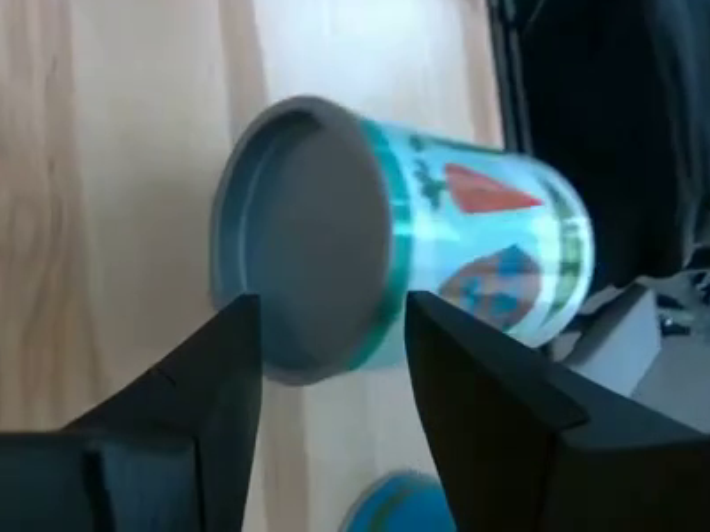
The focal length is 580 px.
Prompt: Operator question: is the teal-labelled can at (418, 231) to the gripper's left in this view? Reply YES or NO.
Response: NO.

